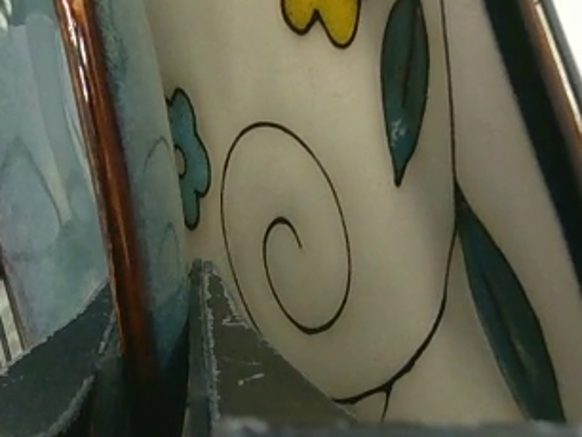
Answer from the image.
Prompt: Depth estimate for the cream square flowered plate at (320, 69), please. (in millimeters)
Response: 130 millimeters

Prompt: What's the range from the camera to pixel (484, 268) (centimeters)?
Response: 10.6 centimeters

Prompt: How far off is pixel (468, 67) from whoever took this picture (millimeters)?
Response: 95 millimeters

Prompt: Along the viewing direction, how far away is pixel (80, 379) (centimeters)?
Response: 8.4 centimeters

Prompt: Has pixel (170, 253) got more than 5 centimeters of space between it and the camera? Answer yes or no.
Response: yes

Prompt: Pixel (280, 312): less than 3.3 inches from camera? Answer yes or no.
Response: no

